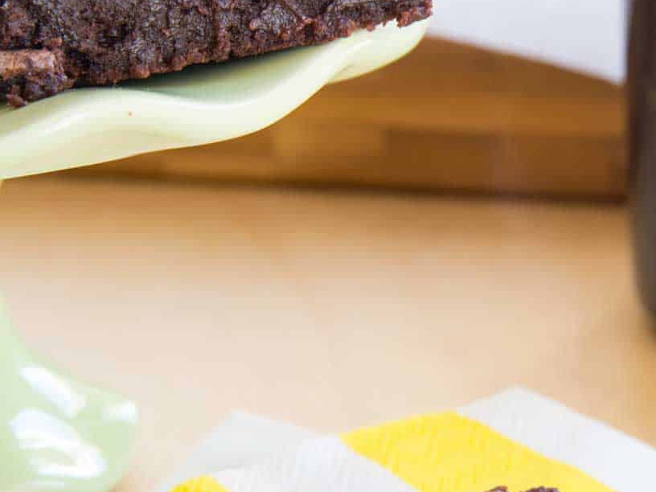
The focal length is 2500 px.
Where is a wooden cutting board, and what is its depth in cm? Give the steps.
Position in the image: (432, 134)
Edges: (88, 173), (622, 120)
Apparent size = √((622 - 88)² + (173 - 120)²) = 537 px
Physical size ≈ 11.7 cm
Depth = focal length × physical size / apparent size = 2500 × 11.7 / 537 = 54.5 cm
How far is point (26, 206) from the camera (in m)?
0.558
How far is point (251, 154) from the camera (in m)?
0.563
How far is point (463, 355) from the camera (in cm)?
48.1
